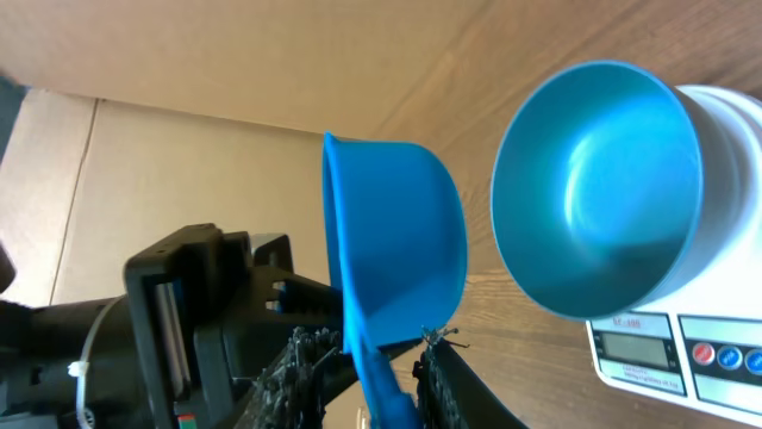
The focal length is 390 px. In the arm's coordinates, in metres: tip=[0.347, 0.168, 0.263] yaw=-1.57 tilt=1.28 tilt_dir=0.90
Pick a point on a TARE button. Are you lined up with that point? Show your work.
TARE button: at (729, 355)
Where the gripper would land if lowered straight down: (376, 354)
Error right in the image: about -0.062 m, ignoring height (the point only appears right of the landing spot because of the viewpoint)
Error up in the image: about -0.021 m
Image right, in the arm's axes = (cos(yaw), sin(yaw)) = (cos(-1.57), sin(-1.57)) = (0.001, -1.000)
Image up, in the arm's axes = (-sin(yaw), cos(yaw)) = (1.000, 0.001)
Move = error right * image right + error up * image up = -0.062 * (0.001, -1.000) + (-0.021) * (1.000, 0.001) = (-0.021, 0.062) m
Goal = tip + move = (0.347, 0.168) + (-0.021, 0.062) = (0.326, 0.230) m
Length of the move = sqrt((-0.021)^2 + 0.062^2) = 0.065 m
Lined up (within 0.02 m)? 0.065 >= 0.02, so no
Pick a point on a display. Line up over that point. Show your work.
Display: at (638, 349)
Where the gripper would land if lowered straight down: (376, 354)
Error right in the image: about -0.120 m, ignoring height (the point only appears right of the landing spot because of the viewpoint)
Error up in the image: about -0.025 m
Image right, in the arm's axes = (cos(yaw), sin(yaw)) = (cos(-1.57), sin(-1.57)) = (0.001, -1.000)
Image up, in the arm's axes = (-sin(yaw), cos(yaw)) = (1.000, 0.001)
Move = error right * image right + error up * image up = -0.120 * (0.001, -1.000) + (-0.025) * (1.000, 0.001) = (-0.025, 0.120) m
Goal = tip + move = (0.347, 0.168) + (-0.025, 0.120) = (0.322, 0.288) m
Length of the move = sqrt((-0.025)^2 + 0.120^2) = 0.123 m
Lined up before moving (within 0.02 m)? 0.123 >= 0.02, so no
